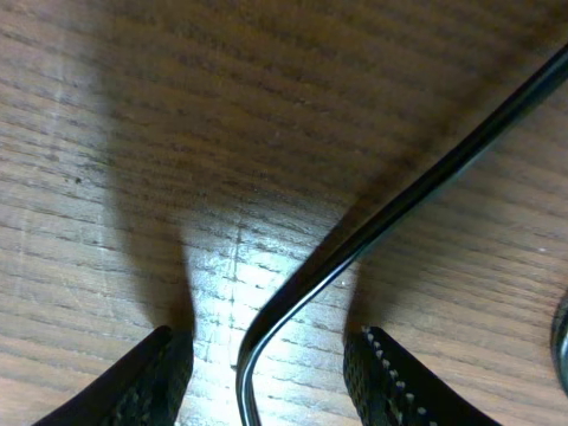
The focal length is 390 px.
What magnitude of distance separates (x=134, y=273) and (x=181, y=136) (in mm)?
35

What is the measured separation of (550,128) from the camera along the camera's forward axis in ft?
0.249

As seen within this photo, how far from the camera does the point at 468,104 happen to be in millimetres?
73

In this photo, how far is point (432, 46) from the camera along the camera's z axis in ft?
0.221

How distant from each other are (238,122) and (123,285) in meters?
0.047

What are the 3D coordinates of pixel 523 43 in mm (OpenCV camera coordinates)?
(42, -30, 68)

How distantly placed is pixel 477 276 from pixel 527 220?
0.017 meters

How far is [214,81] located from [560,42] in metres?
0.061

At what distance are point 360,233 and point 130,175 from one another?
49mm

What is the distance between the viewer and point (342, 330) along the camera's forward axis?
9.8cm

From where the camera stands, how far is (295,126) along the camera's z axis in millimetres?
73

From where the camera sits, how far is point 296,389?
4.25 inches

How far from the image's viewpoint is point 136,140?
0.072 meters

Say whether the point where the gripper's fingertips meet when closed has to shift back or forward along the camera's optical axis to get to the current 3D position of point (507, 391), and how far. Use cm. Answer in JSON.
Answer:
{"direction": "forward", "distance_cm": 1.8}

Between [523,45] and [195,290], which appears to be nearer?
[523,45]

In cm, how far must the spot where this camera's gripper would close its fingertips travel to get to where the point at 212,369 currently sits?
1.9

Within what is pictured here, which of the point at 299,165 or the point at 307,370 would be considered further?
the point at 307,370

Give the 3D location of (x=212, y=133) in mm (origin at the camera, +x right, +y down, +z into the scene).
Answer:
(-14, -15, 72)

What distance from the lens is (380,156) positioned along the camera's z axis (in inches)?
3.01

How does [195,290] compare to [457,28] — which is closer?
[457,28]

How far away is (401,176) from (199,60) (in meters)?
0.045

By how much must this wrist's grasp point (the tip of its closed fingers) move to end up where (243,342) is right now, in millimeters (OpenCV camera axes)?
(-6, 0, 3)

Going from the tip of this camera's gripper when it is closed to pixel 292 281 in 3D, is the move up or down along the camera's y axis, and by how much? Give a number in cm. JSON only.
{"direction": "up", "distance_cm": 1.8}

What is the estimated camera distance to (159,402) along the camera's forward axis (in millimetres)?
60

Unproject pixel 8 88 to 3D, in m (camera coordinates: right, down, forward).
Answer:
(-0.049, -0.022, 0.067)
